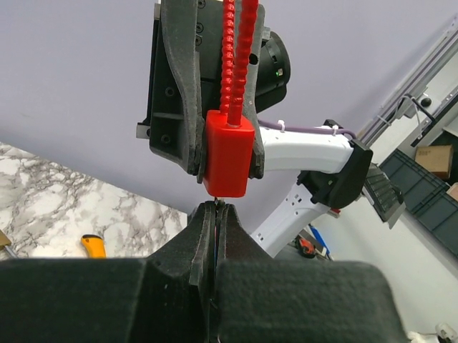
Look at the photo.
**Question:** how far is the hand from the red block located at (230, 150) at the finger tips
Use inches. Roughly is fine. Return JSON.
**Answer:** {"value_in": 2}

